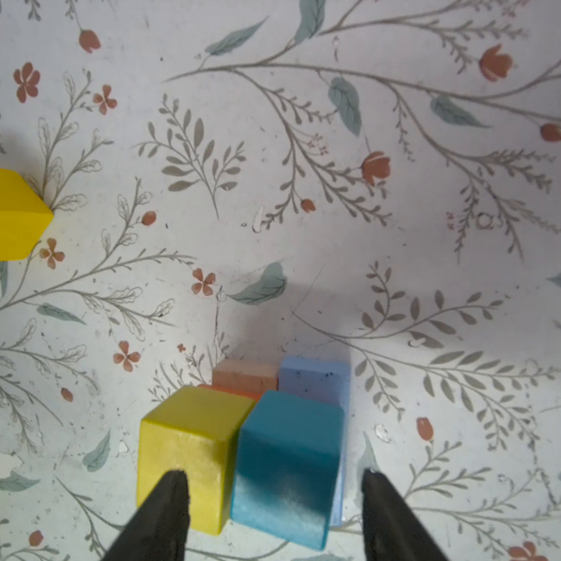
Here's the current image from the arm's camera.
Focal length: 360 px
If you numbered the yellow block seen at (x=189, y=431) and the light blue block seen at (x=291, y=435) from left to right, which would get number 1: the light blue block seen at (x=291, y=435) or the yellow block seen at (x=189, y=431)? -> The yellow block
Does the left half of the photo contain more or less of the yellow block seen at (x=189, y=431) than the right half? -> More
